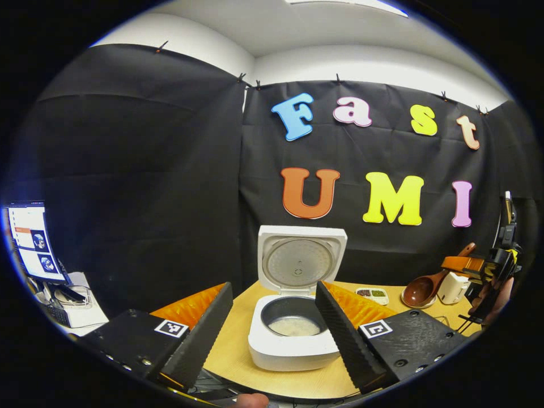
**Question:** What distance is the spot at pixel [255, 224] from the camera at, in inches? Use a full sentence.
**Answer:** Relative to the camera, the spot at pixel [255, 224] sits at a depth of 40.5 inches.

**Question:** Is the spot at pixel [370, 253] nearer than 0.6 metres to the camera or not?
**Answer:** no

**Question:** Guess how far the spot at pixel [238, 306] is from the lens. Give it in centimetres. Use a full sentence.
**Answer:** Relative to the camera, the spot at pixel [238, 306] sits at a depth of 56.9 centimetres.

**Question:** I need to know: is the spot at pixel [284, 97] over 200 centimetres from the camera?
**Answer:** no

